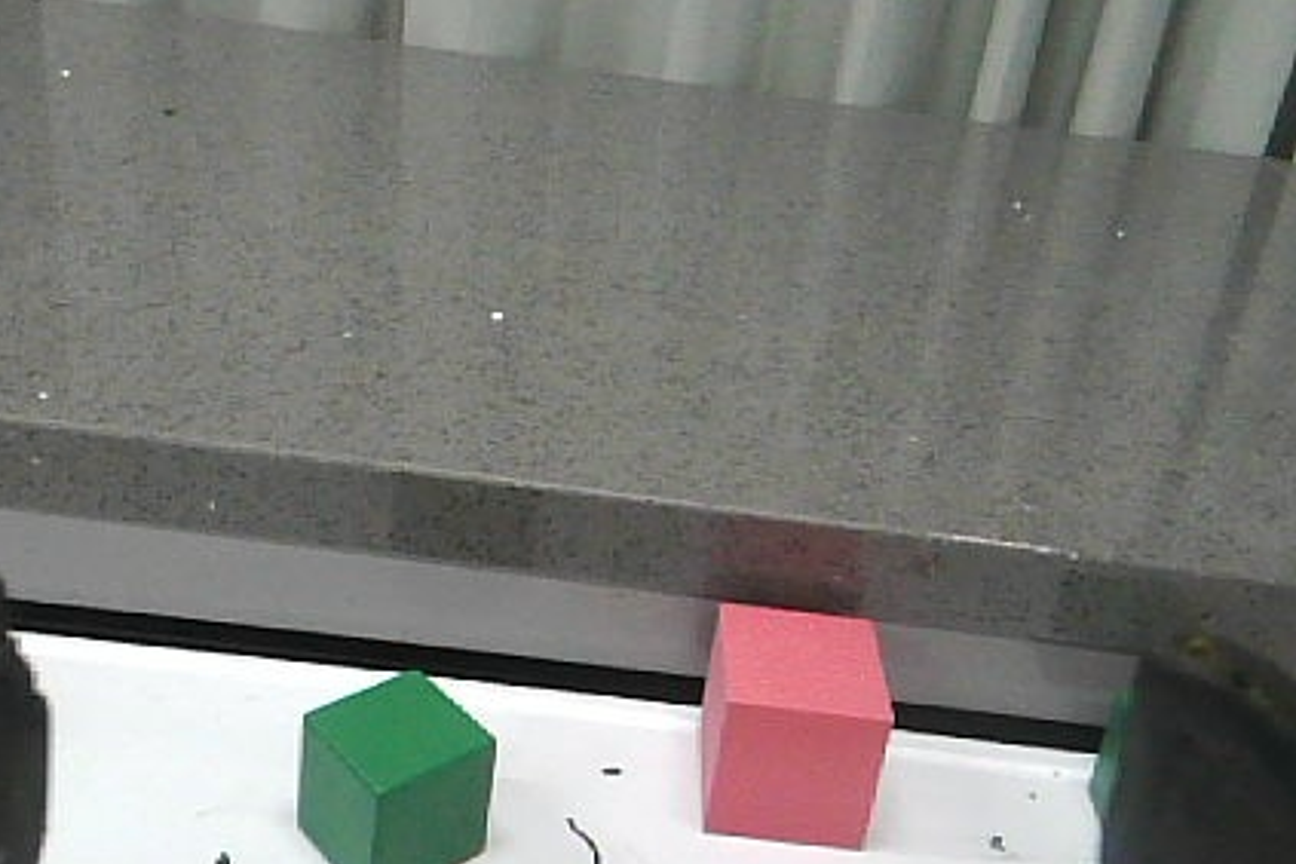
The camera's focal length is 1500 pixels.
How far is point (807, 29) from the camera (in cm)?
113.3
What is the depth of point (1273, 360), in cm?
77.7
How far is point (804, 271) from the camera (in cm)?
80.8
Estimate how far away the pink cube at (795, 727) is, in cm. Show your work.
Real size ≈ 8.1 cm
Opposite edges: (782, 837), (809, 615)
Size in pixels = √((809 - 782)² + (837 - 615)²) = 224 px
Distance from the camera = focal length · real size / size in pixels = 1500 · 8.1 / 224 = 54.2 cm
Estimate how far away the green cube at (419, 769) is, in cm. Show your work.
Real size ≈ 7.2 cm
Opposite edges: (305, 829), (487, 734)
Size in pixels = √((487 - 305)² + (829 - 734)²) = 205 px
Distance from the camera = focal length · real size / size in pixels = 1500 · 7.2 / 205 = 52.7 cm
